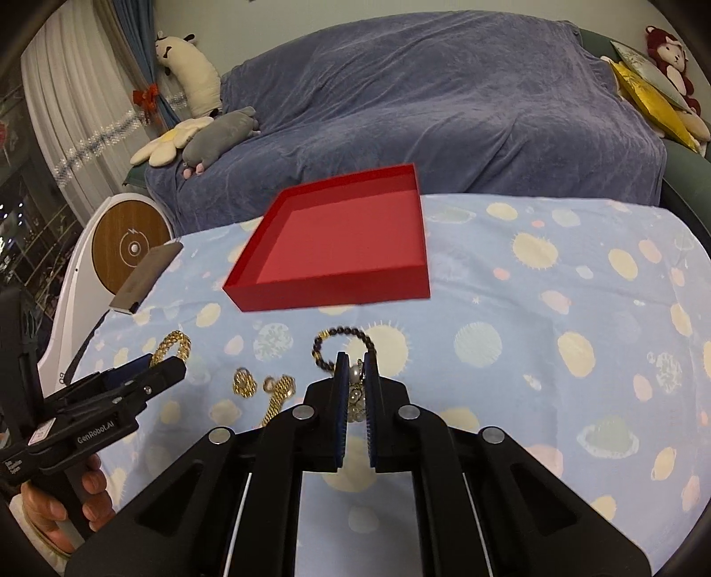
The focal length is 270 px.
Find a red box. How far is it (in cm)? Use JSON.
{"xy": [341, 239], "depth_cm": 39.0}
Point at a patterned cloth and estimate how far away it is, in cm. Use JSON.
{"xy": [564, 325], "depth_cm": 20.8}
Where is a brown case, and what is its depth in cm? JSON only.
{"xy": [139, 283], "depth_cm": 47.3}
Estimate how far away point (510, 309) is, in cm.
24.0
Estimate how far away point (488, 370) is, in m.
0.21
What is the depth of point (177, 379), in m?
0.16
